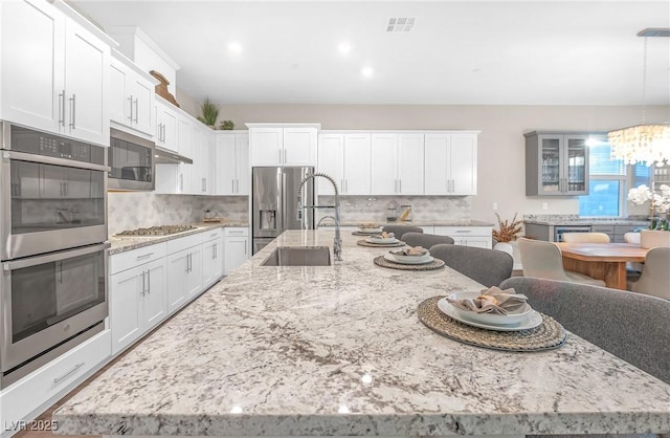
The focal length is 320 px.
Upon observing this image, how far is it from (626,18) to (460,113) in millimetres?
2580

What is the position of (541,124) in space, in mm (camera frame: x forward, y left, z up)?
(5488, -3508, 1607)

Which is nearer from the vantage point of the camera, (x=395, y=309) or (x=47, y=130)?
(x=395, y=309)

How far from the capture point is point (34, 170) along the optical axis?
1626 millimetres

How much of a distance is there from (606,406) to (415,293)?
1.93 ft

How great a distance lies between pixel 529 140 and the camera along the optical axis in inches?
212

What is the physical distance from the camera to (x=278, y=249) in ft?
6.97

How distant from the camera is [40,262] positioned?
1.65 metres

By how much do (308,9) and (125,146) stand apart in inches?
74.9

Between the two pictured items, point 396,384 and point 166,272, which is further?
point 166,272

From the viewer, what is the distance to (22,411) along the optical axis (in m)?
1.59

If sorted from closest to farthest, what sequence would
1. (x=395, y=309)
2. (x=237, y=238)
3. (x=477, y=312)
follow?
1. (x=477, y=312)
2. (x=395, y=309)
3. (x=237, y=238)

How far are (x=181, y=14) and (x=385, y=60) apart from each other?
2157mm

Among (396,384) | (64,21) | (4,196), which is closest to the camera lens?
(396,384)

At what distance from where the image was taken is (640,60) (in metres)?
3.79

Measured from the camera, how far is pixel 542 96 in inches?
199

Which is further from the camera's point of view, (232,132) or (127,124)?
(232,132)

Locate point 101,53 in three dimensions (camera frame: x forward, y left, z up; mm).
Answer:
(2178, 1575, 1110)

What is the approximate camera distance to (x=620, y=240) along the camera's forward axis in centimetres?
493

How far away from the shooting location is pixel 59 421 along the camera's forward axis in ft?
1.44

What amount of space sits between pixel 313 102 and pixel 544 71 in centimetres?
325

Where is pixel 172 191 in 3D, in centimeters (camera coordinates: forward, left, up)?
(396, 200, 34)

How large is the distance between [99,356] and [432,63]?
14.0 feet
